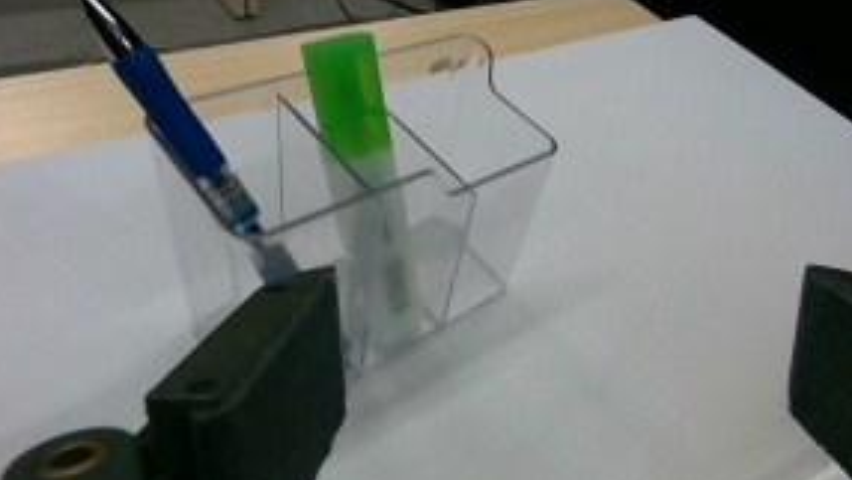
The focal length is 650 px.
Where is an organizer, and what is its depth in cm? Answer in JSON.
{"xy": [433, 225], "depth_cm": 21.9}
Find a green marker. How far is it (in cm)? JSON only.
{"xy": [341, 58], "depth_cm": 21.0}
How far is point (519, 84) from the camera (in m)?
0.434
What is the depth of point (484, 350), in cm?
28.1
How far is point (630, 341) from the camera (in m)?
0.304
